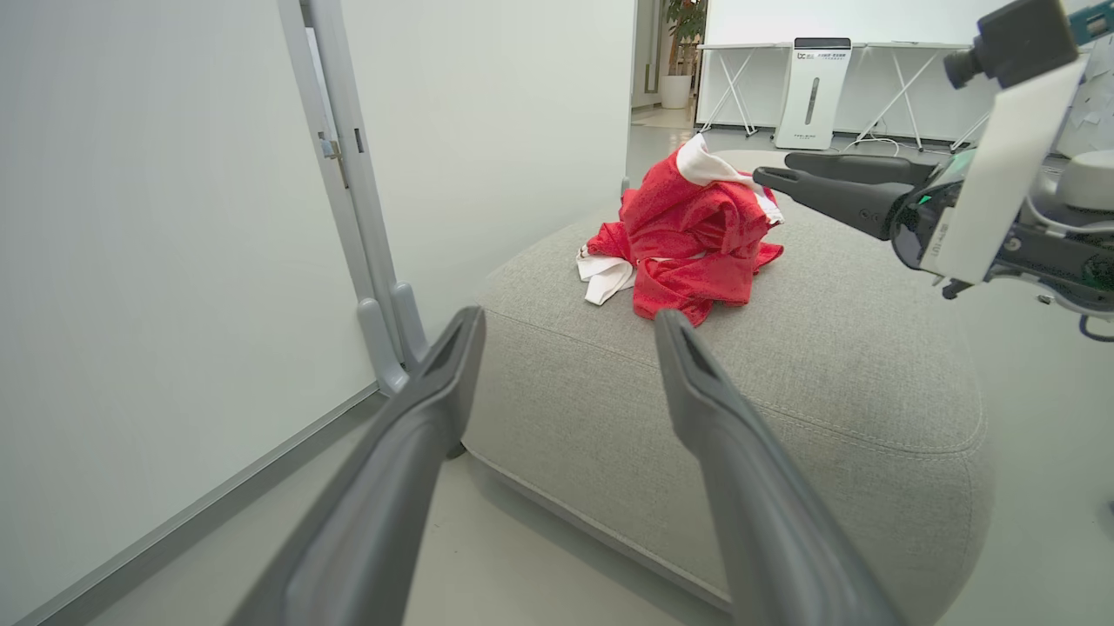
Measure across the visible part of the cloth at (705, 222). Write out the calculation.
Real size ~ 15.0 cm
Endpoints: (635, 311), (745, 173)
Apparent size = sqrt((745 - 635)**2 + (311 - 173)**2) = 176 px
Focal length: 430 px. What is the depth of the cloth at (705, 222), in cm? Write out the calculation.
Depth = focal length * real size / apparent size = 430 * 15.0 / 176 = 36.6 cm
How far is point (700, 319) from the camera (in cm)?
39.4
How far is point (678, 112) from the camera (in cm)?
421.4
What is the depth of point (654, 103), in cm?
431.5
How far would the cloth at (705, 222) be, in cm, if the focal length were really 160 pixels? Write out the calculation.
Depth = focal length * real size / apparent size = 160 * 15.0 / 176 = 13.6 cm
